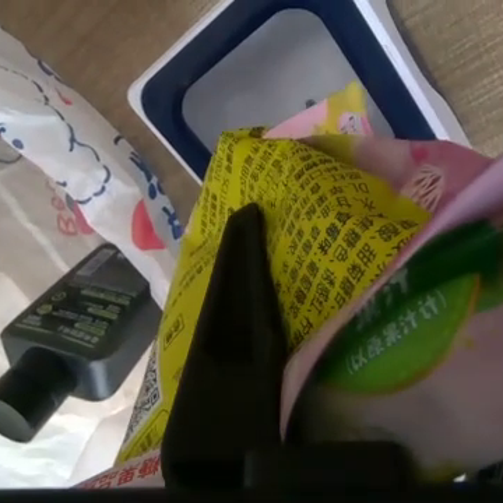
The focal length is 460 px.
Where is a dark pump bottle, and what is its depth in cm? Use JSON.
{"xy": [76, 341], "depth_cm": 23.4}
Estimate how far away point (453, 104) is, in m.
0.200
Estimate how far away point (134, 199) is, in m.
0.205
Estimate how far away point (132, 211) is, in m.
0.203
